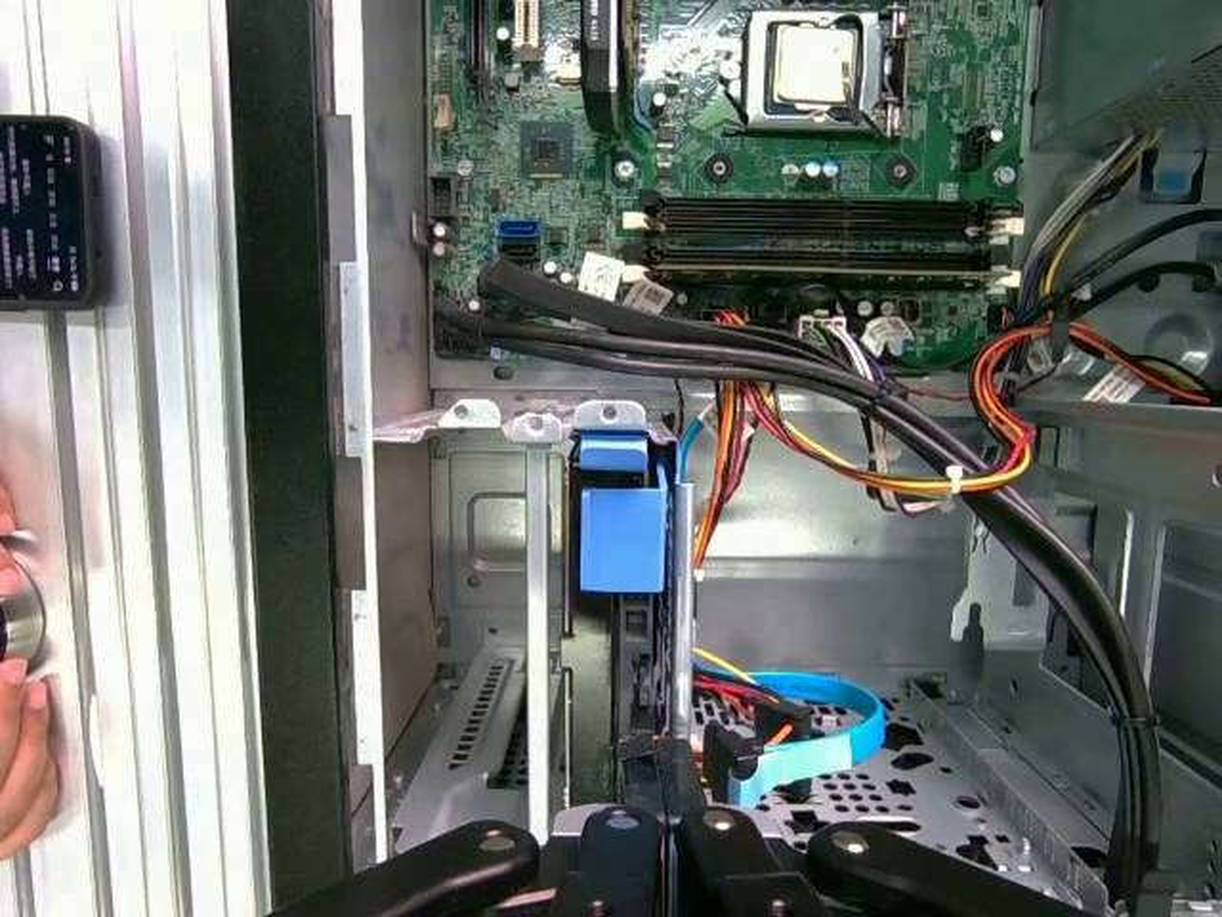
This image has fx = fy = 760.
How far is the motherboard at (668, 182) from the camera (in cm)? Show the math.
Physical size ~ 24.2 cm
Edges: (430, 182), (1018, 182)
Apparent size = 1018 - 430 = 588 px
Depth = focal length * physical size / apparent size = 760 * 24.2 / 588 = 31.3 cm
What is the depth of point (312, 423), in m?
0.168
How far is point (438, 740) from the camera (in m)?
0.262
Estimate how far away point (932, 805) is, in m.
0.258
